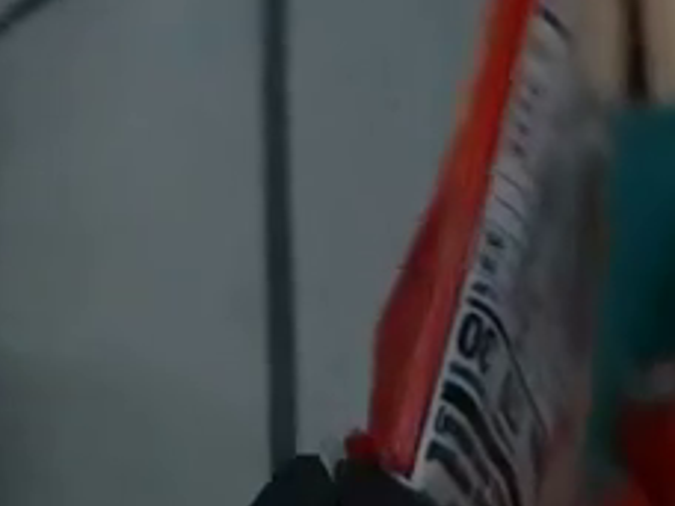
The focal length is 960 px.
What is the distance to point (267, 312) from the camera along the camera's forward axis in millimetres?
1768

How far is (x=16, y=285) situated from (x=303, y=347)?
1090 millimetres

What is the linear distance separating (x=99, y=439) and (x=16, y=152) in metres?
0.925

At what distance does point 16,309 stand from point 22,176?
36.5 cm

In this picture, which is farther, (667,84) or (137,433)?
(137,433)

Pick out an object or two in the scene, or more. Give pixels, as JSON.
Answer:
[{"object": "barcode", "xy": [489, 400]}]

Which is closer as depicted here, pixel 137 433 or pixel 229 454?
pixel 229 454

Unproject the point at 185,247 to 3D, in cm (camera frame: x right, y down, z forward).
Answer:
(-31.9, -1.0, 197.8)

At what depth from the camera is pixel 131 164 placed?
7.117 ft

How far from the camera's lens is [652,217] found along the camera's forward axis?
0.889 feet

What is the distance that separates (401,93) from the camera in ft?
5.419

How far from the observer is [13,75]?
8.766 feet

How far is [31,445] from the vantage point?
7.355 feet

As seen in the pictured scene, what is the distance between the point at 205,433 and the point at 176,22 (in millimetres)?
927

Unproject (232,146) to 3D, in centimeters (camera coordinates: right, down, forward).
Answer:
(-21.4, -21.0, 193.3)

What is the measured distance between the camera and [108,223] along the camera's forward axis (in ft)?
7.192

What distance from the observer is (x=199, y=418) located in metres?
1.834
